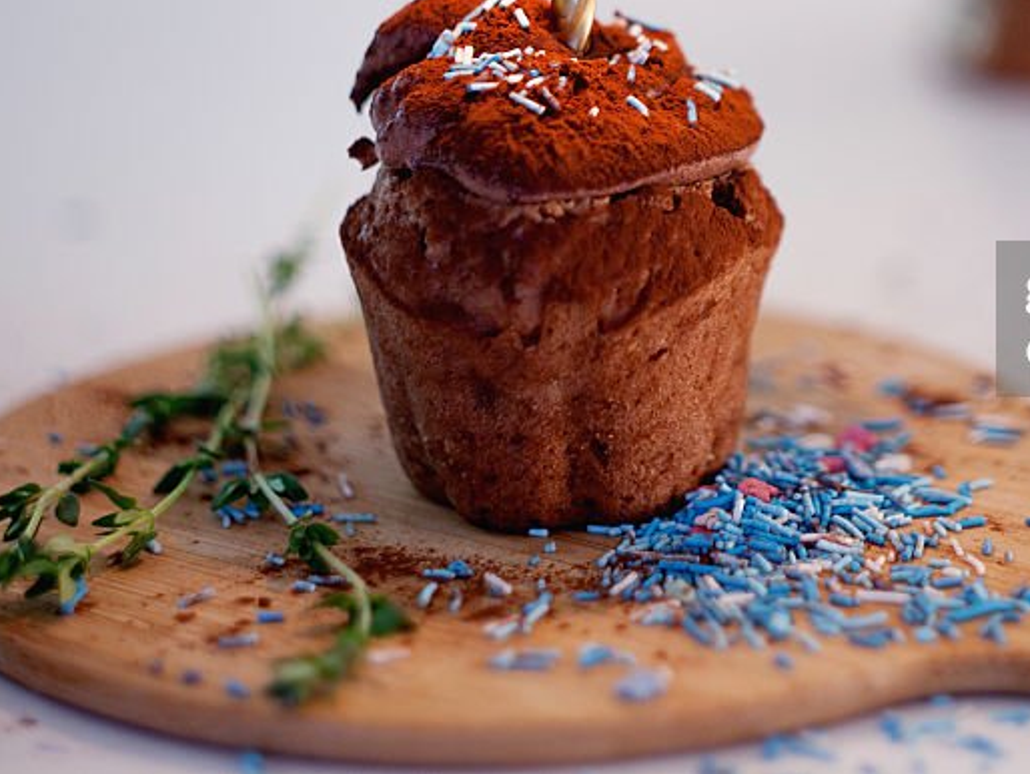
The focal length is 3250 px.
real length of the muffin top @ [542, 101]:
5.9 cm.
